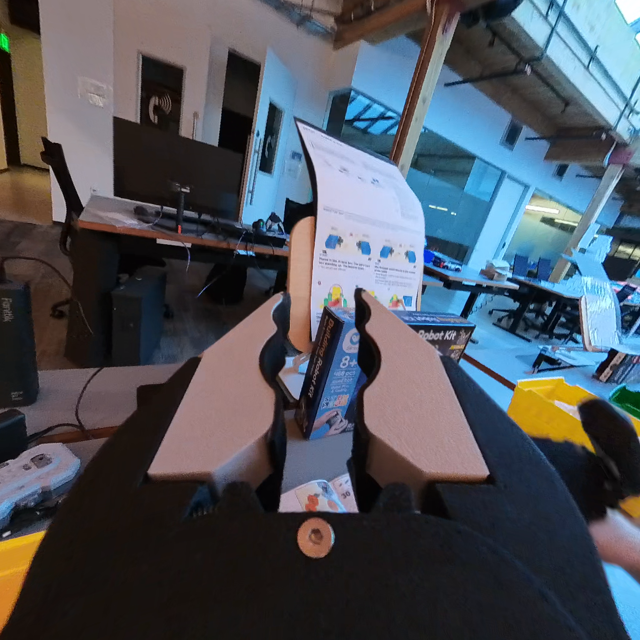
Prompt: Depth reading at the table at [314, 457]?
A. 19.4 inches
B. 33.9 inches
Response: A

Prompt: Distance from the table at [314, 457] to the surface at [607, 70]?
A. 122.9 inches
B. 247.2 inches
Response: B

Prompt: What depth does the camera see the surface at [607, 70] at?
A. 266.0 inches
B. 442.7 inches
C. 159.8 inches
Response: C

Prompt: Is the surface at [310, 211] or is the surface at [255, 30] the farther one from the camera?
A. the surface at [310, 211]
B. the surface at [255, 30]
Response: B

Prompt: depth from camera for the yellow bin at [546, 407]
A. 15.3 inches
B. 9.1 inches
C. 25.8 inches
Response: C

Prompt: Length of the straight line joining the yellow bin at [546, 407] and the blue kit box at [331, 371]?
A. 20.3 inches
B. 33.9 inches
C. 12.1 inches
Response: A

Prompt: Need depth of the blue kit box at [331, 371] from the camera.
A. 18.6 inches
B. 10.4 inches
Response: A

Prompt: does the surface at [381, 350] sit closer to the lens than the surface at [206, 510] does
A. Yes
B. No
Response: B

